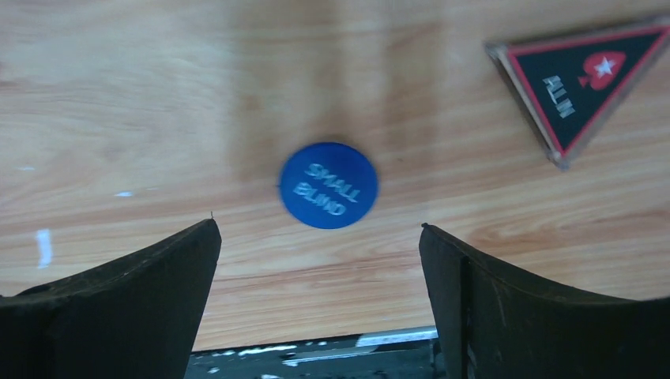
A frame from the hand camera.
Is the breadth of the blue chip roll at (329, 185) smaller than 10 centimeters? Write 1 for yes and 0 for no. 1
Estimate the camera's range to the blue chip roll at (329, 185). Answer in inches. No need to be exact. Approximately 6 inches
